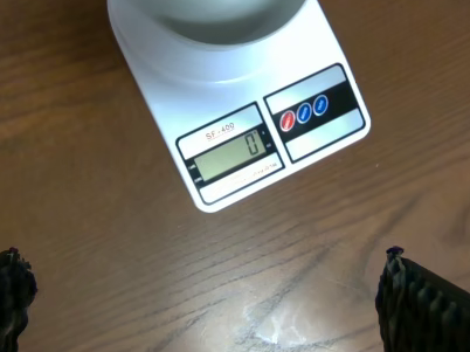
Sideways move to line up with the scale at <258, 109>, please. Tell me briefly. Close to 3.8 cm right.
How far left/right must the TCP travel to sit in line with the display at <243, 149>? Tell me briefly. 2.6 cm right, approximately.
How deep is the scale at <258, 109> relative to the fingertips, in the gripper's pointing direction? Tell me briefly. Something like 19.8 cm.
Approach-axis distance from fingertips to the display at <243, 149>, please. Tell me briefly. 18.4 cm in the pointing direction.
